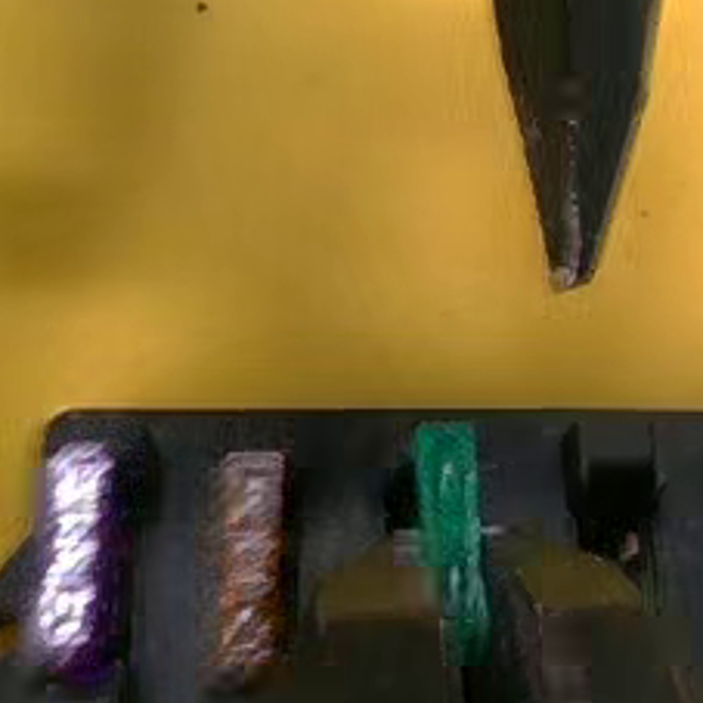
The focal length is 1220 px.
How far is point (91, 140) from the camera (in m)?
0.162
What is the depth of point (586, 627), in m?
0.078
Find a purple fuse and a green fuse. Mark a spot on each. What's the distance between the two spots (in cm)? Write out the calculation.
Purple fuse: pixel (78, 593), depth: about 10.6 cm
Green fuse: pixel (444, 444), depth: about 10.4 cm
Gap across the image: about 3.4 cm
Depth gap = 10.6 - 10.4 = 0.2 cm
Total distance = sqrt(gap across the image^2 + depth gap^2) = sqrt(3.4^2 + 0.2^2) = 3.4 cm
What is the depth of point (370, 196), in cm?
16.0
